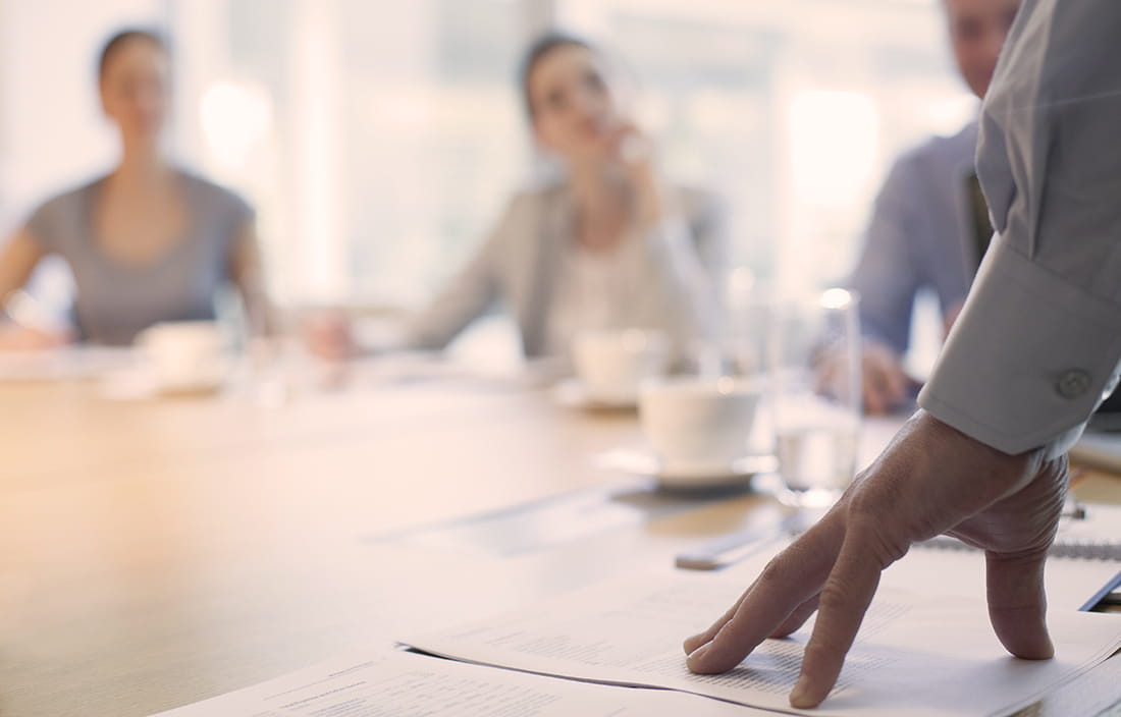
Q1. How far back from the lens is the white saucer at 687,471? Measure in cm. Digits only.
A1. 137.2

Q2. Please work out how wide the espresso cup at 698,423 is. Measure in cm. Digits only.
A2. 8.7

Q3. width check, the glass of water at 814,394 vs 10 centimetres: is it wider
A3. nope

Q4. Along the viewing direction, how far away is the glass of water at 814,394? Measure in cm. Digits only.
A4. 132.2

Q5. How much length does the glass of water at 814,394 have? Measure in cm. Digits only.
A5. 15.4

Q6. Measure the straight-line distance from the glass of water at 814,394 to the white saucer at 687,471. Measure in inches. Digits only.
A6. 4.6

